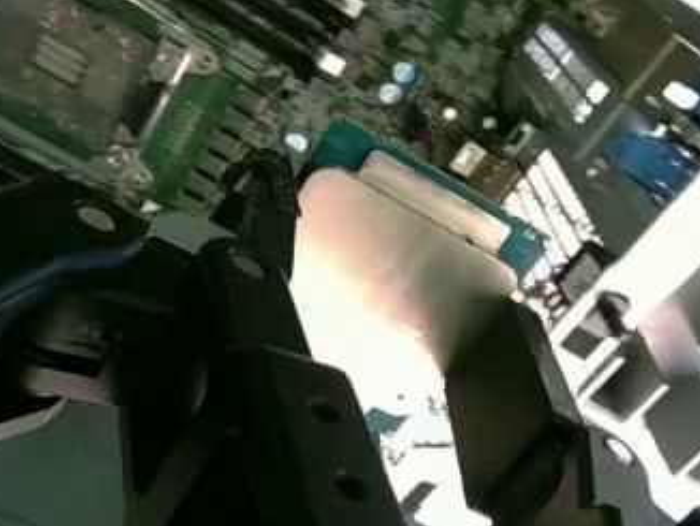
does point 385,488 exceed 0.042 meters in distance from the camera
Yep.

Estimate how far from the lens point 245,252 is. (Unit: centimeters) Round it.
Approximately 12 centimeters.

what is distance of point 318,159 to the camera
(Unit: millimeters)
Approximately 145 millimeters.

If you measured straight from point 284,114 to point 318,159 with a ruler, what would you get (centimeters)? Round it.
Approximately 20 centimeters.

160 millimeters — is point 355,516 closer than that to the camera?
Yep.

